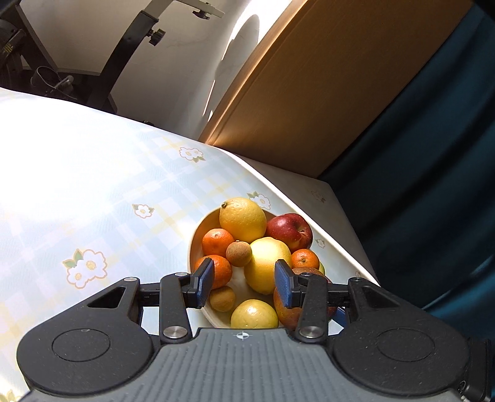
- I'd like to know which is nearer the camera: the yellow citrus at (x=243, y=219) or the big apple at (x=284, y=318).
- I'd say the big apple.
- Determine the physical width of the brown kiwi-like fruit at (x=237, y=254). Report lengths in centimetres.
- My estimate is 2.5 cm.
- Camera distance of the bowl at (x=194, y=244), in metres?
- It's about 0.219 m away.
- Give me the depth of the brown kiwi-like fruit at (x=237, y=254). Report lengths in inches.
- Looks like 8.4 in.
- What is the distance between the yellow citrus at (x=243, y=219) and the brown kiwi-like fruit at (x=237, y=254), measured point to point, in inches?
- I'd say 1.8 in.
